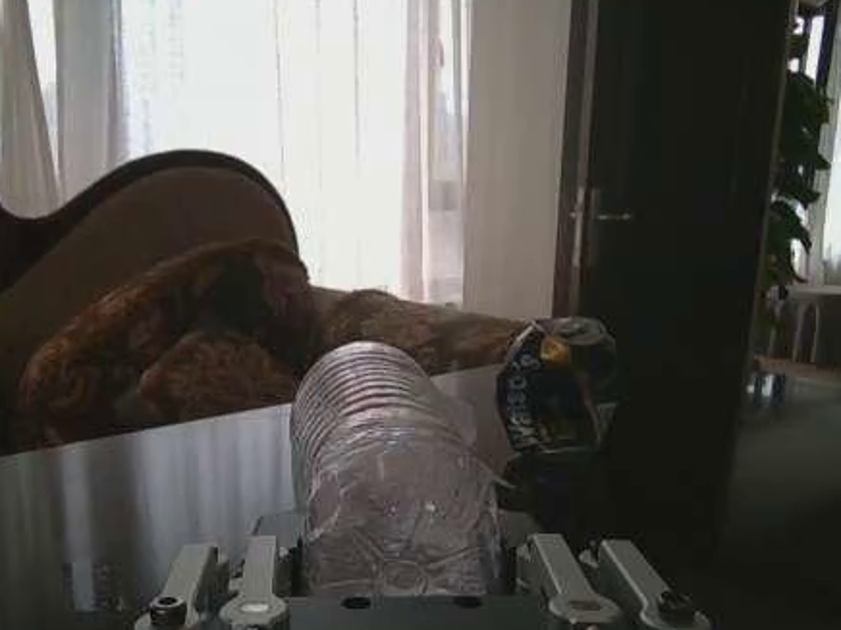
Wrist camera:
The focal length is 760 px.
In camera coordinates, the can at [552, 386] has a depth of 21.1 in.
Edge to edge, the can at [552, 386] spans 3.5 in.
